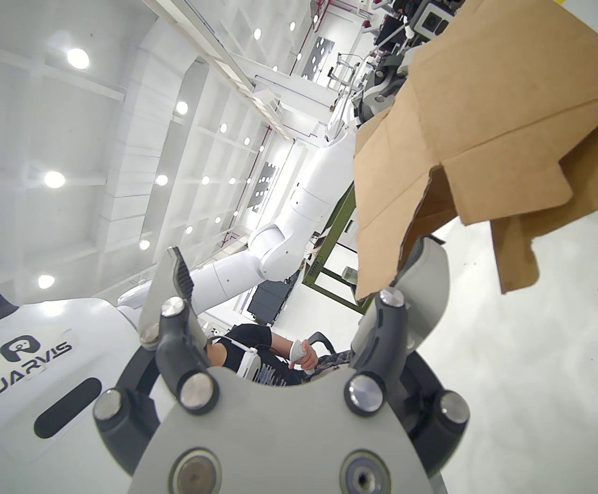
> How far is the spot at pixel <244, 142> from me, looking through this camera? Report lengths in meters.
5.939m
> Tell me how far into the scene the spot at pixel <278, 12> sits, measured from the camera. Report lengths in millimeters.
4663mm
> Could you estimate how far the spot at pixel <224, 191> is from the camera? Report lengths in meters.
6.075m
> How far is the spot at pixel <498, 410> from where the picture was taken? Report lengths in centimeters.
23.4cm
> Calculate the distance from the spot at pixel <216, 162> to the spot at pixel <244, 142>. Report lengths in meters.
1.046m
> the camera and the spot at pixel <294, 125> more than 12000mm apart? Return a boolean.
false
